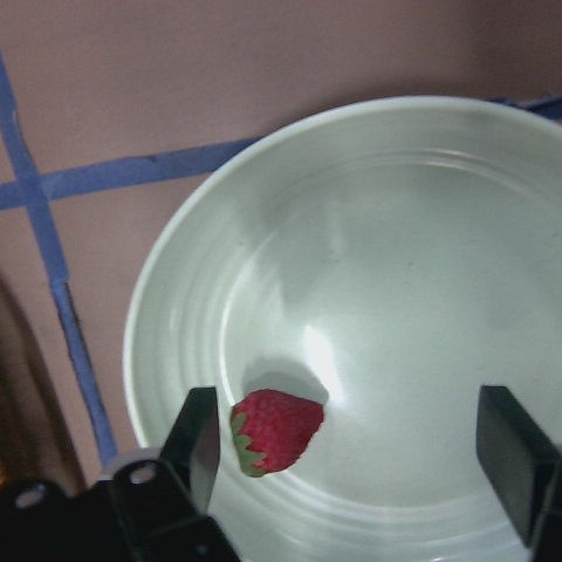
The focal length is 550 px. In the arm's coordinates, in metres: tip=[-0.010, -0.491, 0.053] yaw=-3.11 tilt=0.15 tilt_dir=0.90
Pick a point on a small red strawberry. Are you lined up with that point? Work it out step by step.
Small red strawberry: at (274, 424)
Where the gripper would land: (355, 339)
Offset right in the image ≈ -0.028 m
Offset up in the image ≈ -0.025 m
Image right, in the arm's axes = (cos(yaw), sin(yaw)) = (cos(-3.11), sin(-3.11)) = (-1.000, -0.032)
Image up, in the arm's axes = (-sin(yaw), cos(yaw)) = (0.032, -1.000)
Move = offset right * image right + offset up * image up = -0.028 * (-1.000, -0.032) + (-0.025) * (0.032, -1.000) = (0.027, 0.026) m
Target = tip + move = (-0.010, -0.491) + (0.027, 0.026) = (0.017, -0.465) m
Length of the move = sqrt(0.027^2 + 0.026^2) = 0.037 m
Lined up (within 0.02 m)? 0.037 >= 0.02, so no
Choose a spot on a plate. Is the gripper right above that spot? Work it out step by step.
Plate: at (399, 254)
Where the gripper would land: (355, 339)
Offset right in the image ≈ 0.016 m
Offset up in the image ≈ 0.034 m
Image right, in the arm's axes = (cos(yaw), sin(yaw)) = (cos(-3.11), sin(-3.11)) = (-1.000, -0.032)
Image up, in the arm's axes = (-sin(yaw), cos(yaw)) = (0.032, -1.000)
Move = offset right * image right + offset up * image up = 0.016 * (-1.000, -0.032) + 0.034 * (0.032, -1.000) = (-0.015, -0.035) m
Target = tip + move = (-0.010, -0.491) + (-0.015, -0.035) = (-0.025, -0.526) m
Length of the move = sqrt((-0.015)^2 + (-0.035)^2) = 0.038 m
Lined up (within 0.02 m)? 0.038 >= 0.02, so no
